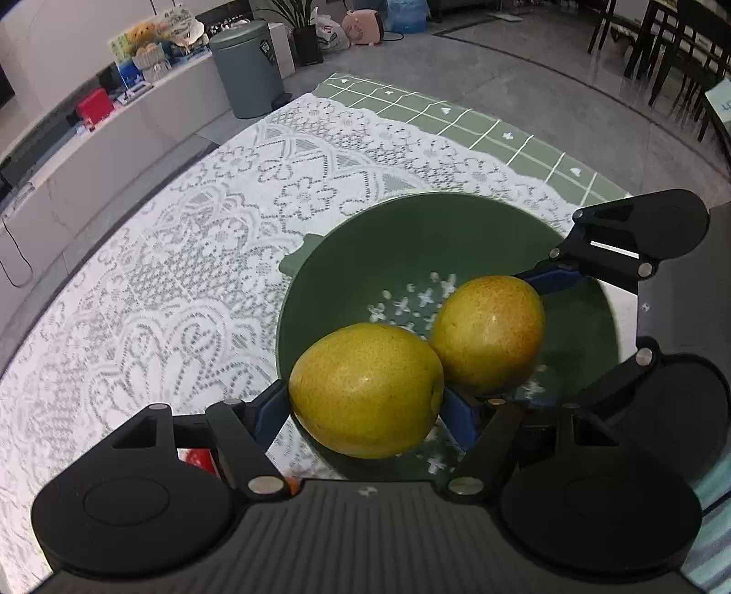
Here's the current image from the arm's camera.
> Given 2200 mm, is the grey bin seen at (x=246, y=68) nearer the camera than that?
Yes.
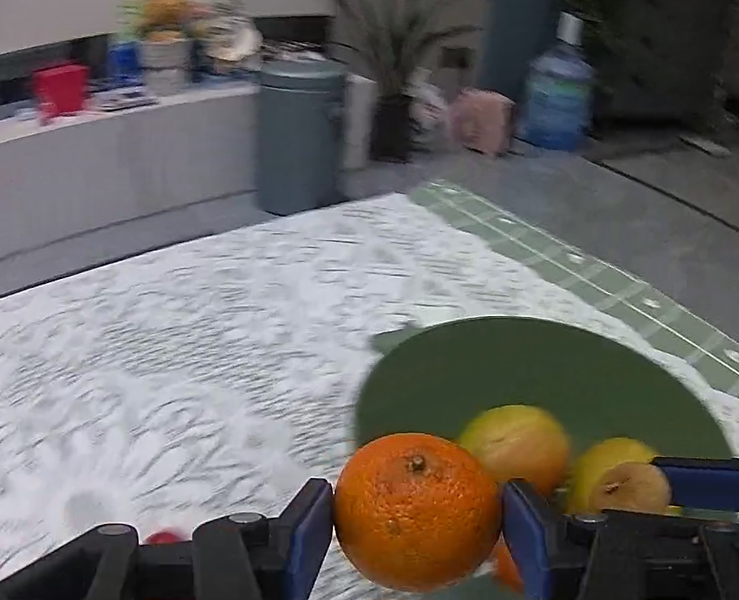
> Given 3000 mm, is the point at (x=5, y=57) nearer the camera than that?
Yes.
